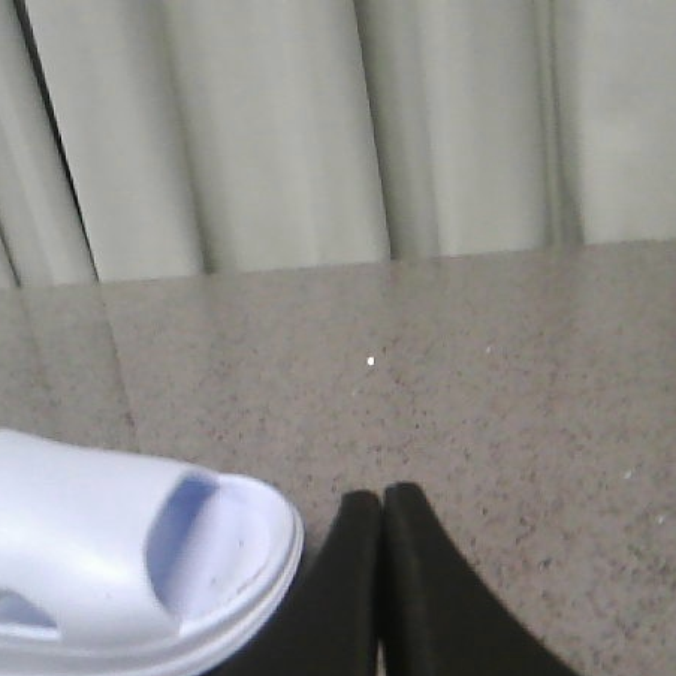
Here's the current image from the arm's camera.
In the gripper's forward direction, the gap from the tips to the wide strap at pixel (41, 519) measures 0.113 m.
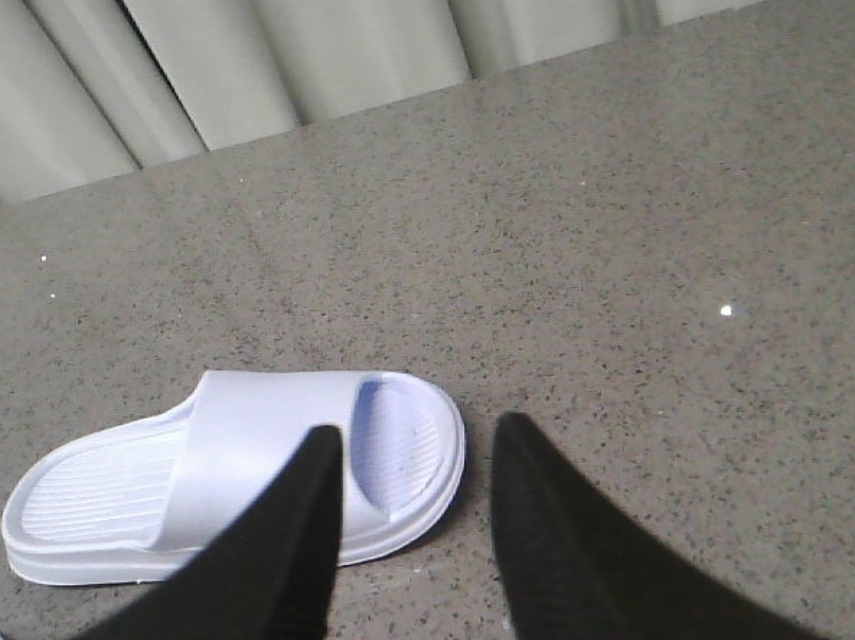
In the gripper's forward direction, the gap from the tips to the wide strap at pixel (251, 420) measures 0.181 m.
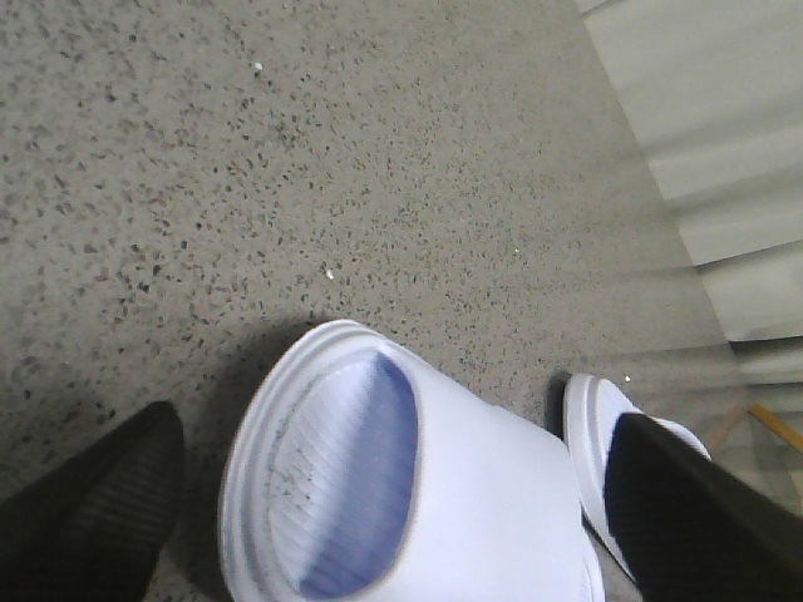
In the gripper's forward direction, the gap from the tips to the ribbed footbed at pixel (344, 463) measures 0.060 m.
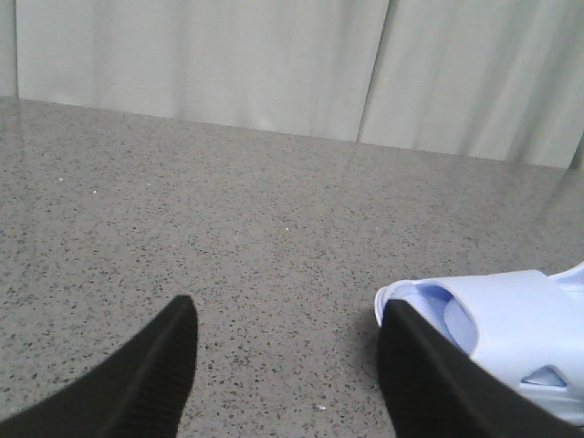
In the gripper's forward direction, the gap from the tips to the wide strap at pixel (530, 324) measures 0.118 m.
